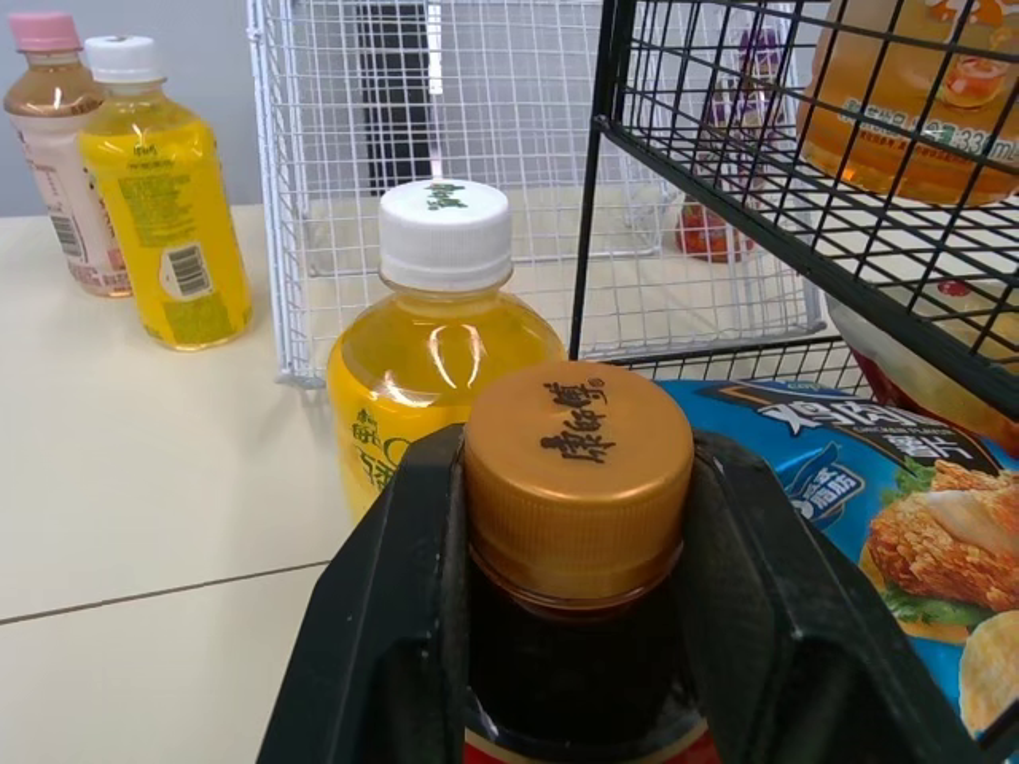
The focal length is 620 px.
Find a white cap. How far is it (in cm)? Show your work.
Location: (443, 229)
Opposite edges: (379, 236), (510, 236)
Span in pixels = 510 - 379 = 131 px
True span ≈ 2.8 cm
Depth = focal length × true span / span in pixels = 620 × 2.8 / 131 = 13.3 cm
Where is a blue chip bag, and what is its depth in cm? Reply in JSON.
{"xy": [911, 494], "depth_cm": 15.6}
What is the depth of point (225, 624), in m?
0.221
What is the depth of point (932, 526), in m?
0.148
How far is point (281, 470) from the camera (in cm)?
28.4
